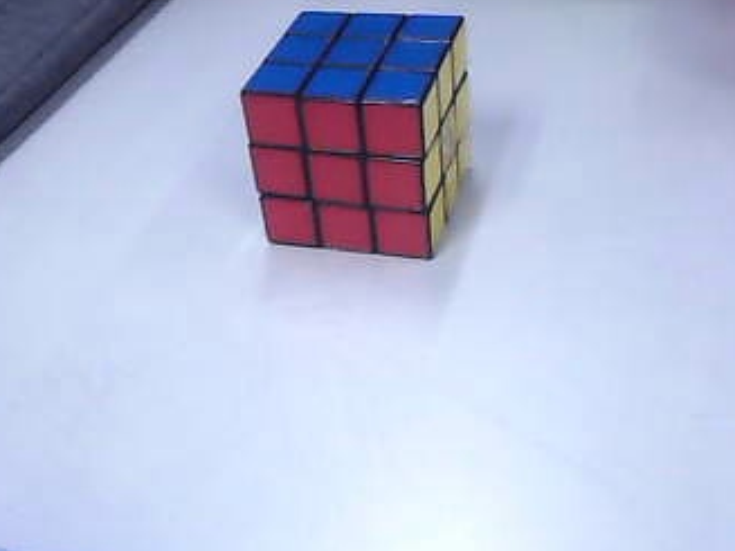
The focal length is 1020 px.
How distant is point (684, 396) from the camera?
0.900 feet

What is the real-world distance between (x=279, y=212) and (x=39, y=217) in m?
0.096

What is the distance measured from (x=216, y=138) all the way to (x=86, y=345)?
123 millimetres

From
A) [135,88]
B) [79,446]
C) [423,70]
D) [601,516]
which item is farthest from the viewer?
[135,88]

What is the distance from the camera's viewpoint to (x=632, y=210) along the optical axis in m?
0.342

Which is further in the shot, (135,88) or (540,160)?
(135,88)

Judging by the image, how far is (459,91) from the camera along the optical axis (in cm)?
34.0

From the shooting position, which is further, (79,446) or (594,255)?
(594,255)

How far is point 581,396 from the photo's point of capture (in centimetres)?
27.7

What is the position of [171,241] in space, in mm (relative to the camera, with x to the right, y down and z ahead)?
(-68, -12, 351)

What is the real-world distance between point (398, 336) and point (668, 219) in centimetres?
10.2

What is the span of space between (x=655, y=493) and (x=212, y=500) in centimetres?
11.0

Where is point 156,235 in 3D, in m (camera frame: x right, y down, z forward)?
(-0.074, -0.014, 0.355)

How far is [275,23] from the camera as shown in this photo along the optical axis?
483 millimetres

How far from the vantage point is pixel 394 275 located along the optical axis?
1.070 feet

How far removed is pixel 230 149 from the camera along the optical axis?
0.396 meters

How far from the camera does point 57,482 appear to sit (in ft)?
0.882

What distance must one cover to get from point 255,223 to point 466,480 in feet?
0.446

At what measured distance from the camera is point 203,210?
14.35 inches

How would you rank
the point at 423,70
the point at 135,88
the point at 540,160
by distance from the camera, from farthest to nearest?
the point at 135,88 → the point at 540,160 → the point at 423,70

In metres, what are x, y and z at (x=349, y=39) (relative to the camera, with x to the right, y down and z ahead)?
(-0.006, -0.076, 0.332)

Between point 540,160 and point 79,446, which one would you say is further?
point 540,160

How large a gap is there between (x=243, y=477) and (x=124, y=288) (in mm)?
96
